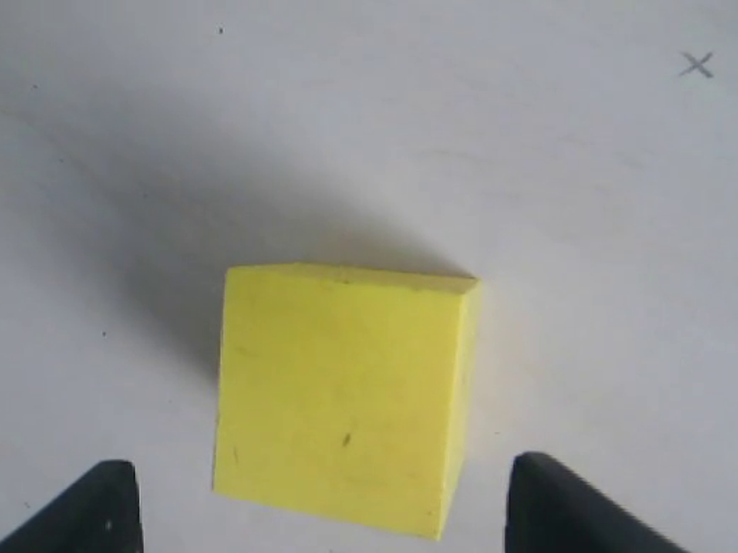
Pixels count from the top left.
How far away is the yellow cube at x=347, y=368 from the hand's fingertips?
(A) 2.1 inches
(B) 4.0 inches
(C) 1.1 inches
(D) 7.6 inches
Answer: A
